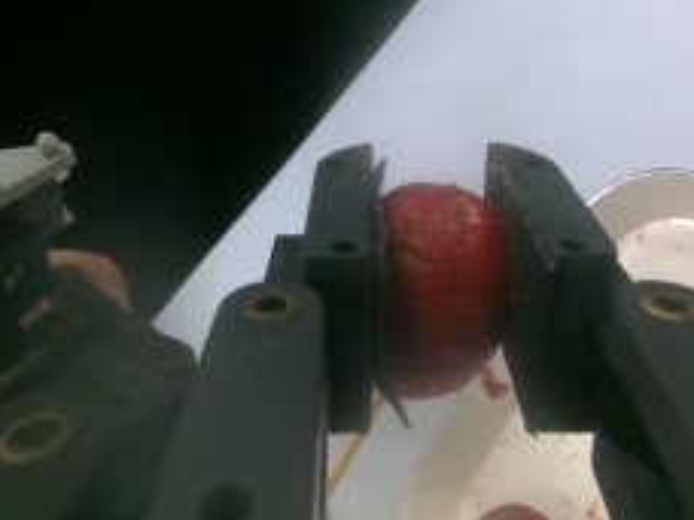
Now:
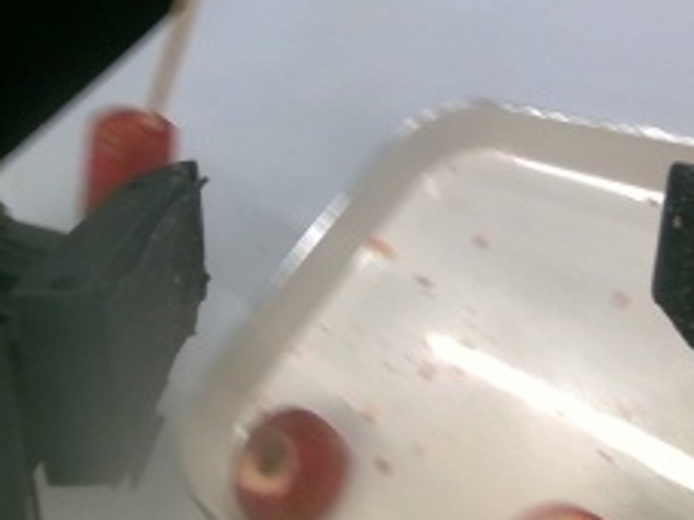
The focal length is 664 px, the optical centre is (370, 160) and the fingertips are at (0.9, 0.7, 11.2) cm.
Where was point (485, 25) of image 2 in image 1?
[651, 84]
